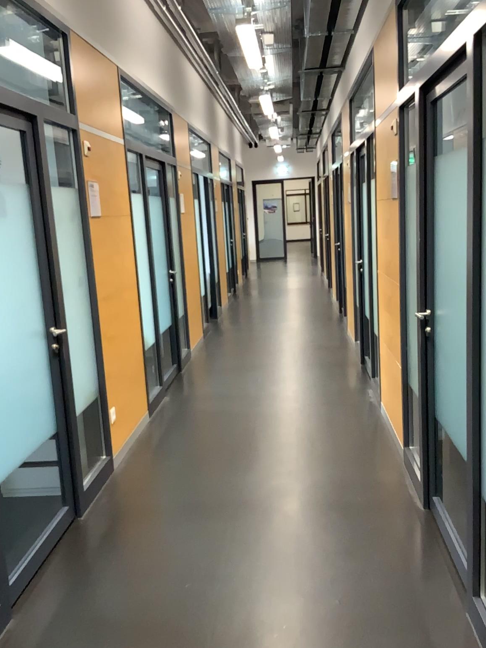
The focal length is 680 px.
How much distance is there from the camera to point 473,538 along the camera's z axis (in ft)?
9.73

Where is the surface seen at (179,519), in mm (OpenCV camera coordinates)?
(-328, 1007, 3481)

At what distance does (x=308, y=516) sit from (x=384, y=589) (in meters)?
0.73

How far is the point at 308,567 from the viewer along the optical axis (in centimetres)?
294

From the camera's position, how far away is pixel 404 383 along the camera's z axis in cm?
408

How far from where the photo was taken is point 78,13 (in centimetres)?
408

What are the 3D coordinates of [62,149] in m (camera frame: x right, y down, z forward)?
(-1.01, -0.97, 3.78)

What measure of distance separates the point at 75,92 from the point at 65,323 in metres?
1.41

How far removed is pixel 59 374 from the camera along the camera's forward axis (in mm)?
3532

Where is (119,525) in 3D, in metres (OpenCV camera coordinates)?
(-0.63, 1.03, 3.45)

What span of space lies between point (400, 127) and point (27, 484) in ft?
9.45

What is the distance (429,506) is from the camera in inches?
137

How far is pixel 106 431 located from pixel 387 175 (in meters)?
2.32

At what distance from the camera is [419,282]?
12.6ft

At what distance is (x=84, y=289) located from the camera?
407 centimetres

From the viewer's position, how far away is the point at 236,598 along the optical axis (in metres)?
2.73

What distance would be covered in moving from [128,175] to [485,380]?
3.47 meters

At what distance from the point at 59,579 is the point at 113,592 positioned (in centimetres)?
28
